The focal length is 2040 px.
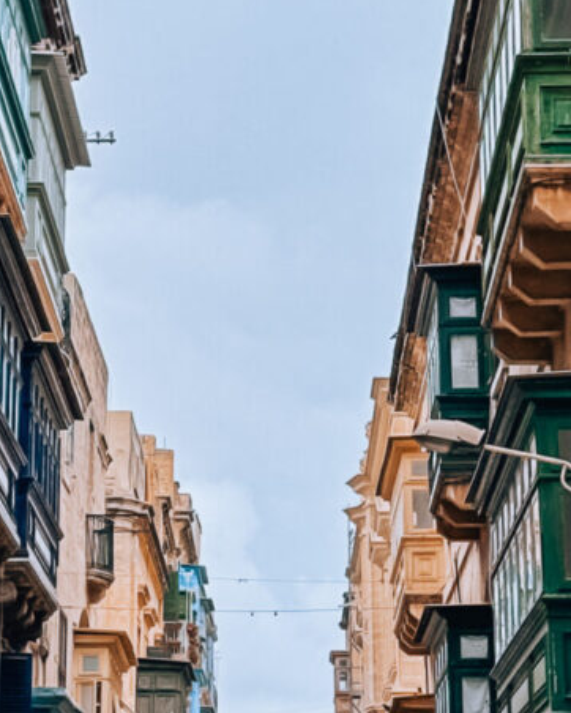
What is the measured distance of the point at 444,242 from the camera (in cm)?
3379

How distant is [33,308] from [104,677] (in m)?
17.3

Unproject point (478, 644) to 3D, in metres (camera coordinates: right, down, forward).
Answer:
(2.47, 3.68, 26.13)

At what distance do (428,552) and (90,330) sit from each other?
1237cm

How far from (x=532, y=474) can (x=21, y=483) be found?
10.3 m

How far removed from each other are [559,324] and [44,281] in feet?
32.6

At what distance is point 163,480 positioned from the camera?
7237 cm

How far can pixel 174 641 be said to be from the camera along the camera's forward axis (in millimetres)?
66456

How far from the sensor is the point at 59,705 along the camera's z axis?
32.6 m

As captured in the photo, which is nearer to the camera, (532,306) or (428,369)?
(532,306)

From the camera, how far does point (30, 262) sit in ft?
91.5

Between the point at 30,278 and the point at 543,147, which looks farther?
the point at 30,278

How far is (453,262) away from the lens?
31.5m

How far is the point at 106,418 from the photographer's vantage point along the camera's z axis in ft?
181

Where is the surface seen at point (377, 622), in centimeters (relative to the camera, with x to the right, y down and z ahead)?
(244, 703, 5399)

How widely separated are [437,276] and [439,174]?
490 centimetres

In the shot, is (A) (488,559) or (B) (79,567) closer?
(A) (488,559)

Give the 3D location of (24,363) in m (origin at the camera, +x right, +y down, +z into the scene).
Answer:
(-3.50, 0.10, 27.32)

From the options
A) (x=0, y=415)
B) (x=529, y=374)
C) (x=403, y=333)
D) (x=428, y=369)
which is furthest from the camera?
(x=403, y=333)

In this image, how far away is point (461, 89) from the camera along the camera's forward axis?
91.7 feet

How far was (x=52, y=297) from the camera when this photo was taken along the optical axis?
99.1 ft

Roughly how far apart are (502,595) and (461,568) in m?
9.79

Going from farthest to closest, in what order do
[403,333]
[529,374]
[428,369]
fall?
[403,333] > [428,369] > [529,374]
